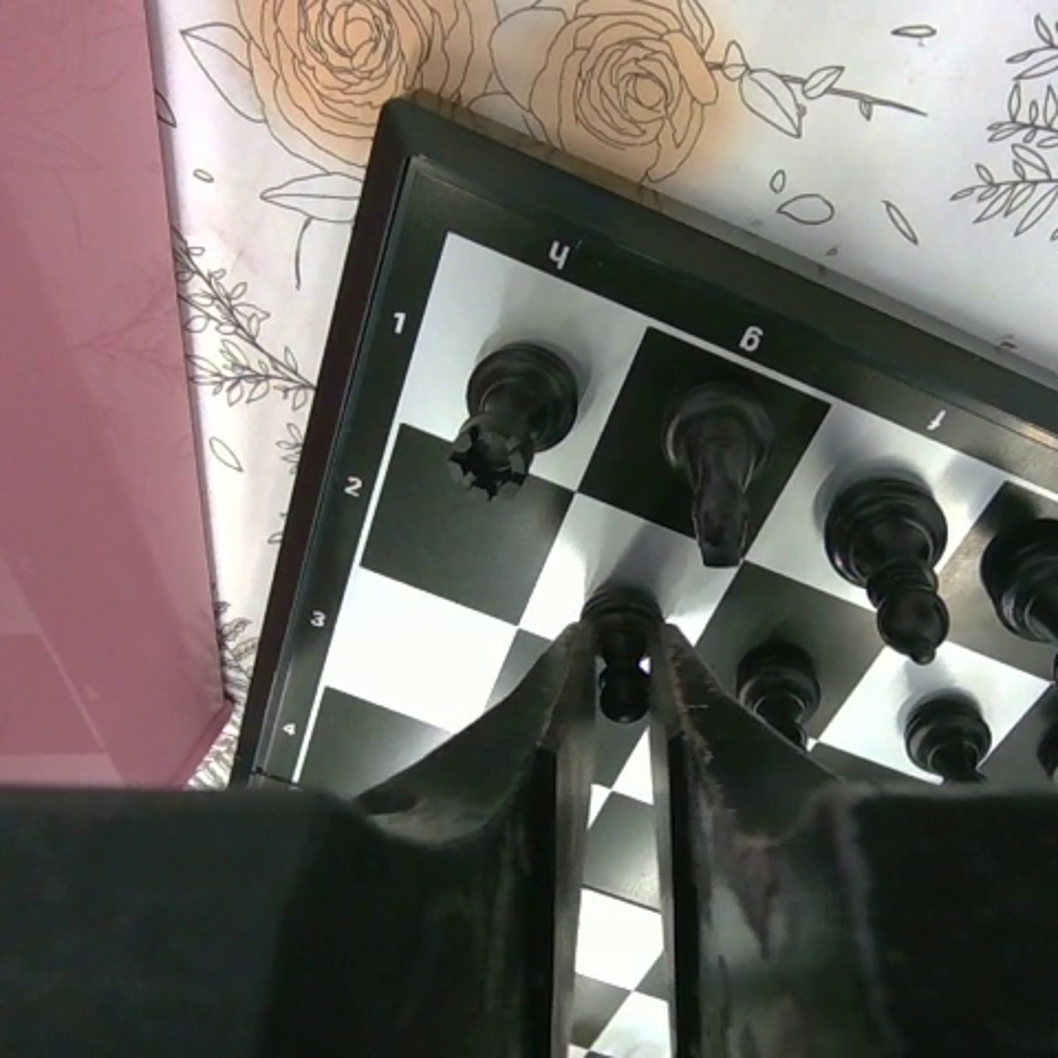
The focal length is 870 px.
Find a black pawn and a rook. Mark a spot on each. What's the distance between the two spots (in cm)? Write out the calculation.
Black pawn: at (622, 609), depth: about 15.5 cm
Rook: at (510, 419), depth: about 11.8 cm
Offset across the image: about 3.3 cm
Depth offset = 15.5 - 11.8 = 3.7 cm
Straight-line distance = sqrt(offset across the image^2 + depth offset^2) = sqrt(3.3^2 + 3.7^2) = 5.0 cm
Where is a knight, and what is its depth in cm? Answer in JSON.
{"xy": [721, 468], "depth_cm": 12.1}
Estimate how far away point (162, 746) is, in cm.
17.2
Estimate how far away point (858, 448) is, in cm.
13.9
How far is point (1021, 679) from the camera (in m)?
0.159
